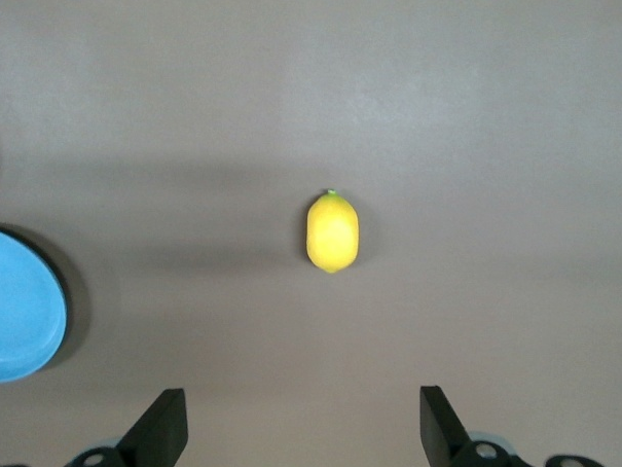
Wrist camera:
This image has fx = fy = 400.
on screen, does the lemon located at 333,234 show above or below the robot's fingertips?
above
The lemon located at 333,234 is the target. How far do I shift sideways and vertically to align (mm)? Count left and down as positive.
-17, -44
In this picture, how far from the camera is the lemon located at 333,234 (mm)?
421
